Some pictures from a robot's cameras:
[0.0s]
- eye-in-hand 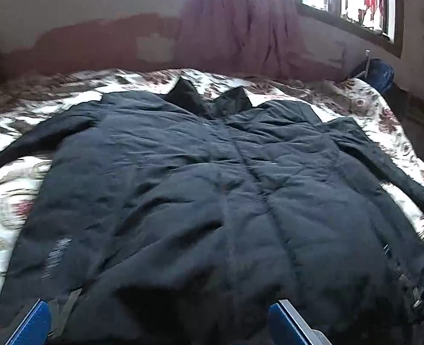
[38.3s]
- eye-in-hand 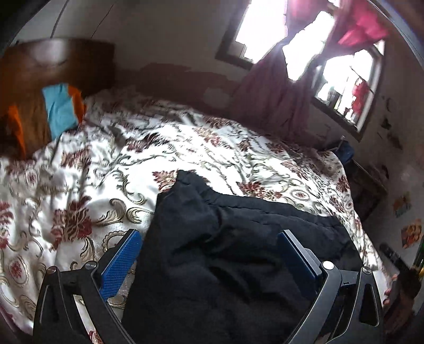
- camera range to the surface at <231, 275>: 18 cm.
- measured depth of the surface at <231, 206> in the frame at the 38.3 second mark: 28 cm.
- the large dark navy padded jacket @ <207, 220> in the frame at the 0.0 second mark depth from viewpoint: 24 cm.
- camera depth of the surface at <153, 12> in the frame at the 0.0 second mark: 123 cm.
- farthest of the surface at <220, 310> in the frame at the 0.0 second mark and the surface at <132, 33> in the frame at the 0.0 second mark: The surface at <132, 33> in the frame at the 0.0 second mark.
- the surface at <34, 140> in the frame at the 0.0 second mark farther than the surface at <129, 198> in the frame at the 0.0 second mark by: 6 cm.
